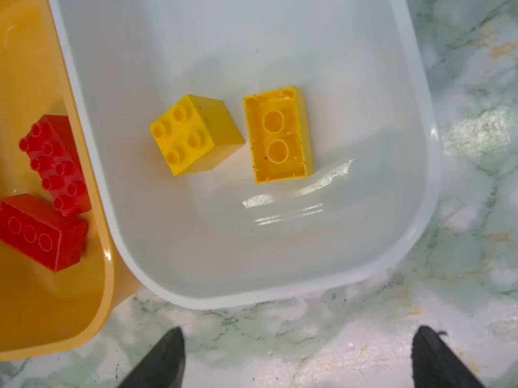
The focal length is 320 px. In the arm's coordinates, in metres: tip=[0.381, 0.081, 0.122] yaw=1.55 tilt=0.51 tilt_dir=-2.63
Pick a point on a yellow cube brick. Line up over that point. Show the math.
Yellow cube brick: pixel (195, 134)
Going straight down, the gripper lands at: (321, 284)
Gap right in the image ≈ -0.071 m
Gap up in the image ≈ 0.062 m
Image right, in the arm's axes = (cos(yaw), sin(yaw)) = (cos(1.55), sin(1.55)) = (0.021, 1.000)
Image up, in the arm's axes = (-sin(yaw), cos(yaw)) = (-1.000, 0.021)
Move = gap right × image right + gap up × image up = -0.071 × (0.021, 1.000) + 0.062 × (-1.000, 0.021) = (-0.063, -0.070) m
Target = tip + move = (0.381, 0.081) + (-0.063, -0.070) = (0.318, 0.011) m
Distance to move = √((-0.063)² + (-0.070)²) = 0.094 m
Lined up already (within 0.02 m)? 0.094 ≥ 0.02, so no
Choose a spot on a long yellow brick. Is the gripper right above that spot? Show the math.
Long yellow brick: pixel (276, 134)
Going straight down, the gripper lands at: (321, 284)
Gap right in the image ≈ -0.033 m
Gap up in the image ≈ 0.062 m
Image right, in the arm's axes = (cos(yaw), sin(yaw)) = (cos(1.55), sin(1.55)) = (0.021, 1.000)
Image up, in the arm's axes = (-sin(yaw), cos(yaw)) = (-1.000, 0.021)
Move = gap right × image right + gap up × image up = -0.033 × (0.021, 1.000) + 0.062 × (-1.000, 0.021) = (-0.063, -0.032) m
Target = tip + move = (0.381, 0.081) + (-0.063, -0.032) = (0.318, 0.049) m
Distance to move = √((-0.063)² + (-0.032)²) = 0.071 m
Lined up (within 0.02 m)? 0.071 ≥ 0.02, so no
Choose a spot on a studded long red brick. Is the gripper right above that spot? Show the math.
Studded long red brick: pixel (54, 166)
Going straight down, the gripper lands at: (321, 284)
Gap right in the image ≈ -0.200 m
Gap up in the image ≈ 0.043 m
Image right, in the arm's axes = (cos(yaw), sin(yaw)) = (cos(1.55), sin(1.55)) = (0.021, 1.000)
Image up, in the arm's axes = (-sin(yaw), cos(yaw)) = (-1.000, 0.021)
Move = gap right × image right + gap up × image up = -0.200 × (0.021, 1.000) + 0.043 × (-1.000, 0.021) = (-0.047, -0.199) m
Target = tip + move = (0.381, 0.081) + (-0.047, -0.199) = (0.334, -0.118) m
Distance to move = √((-0.047)² + (-0.199)²) = 0.204 m
Lined up (within 0.02 m)? 0.204 ≥ 0.02, so no
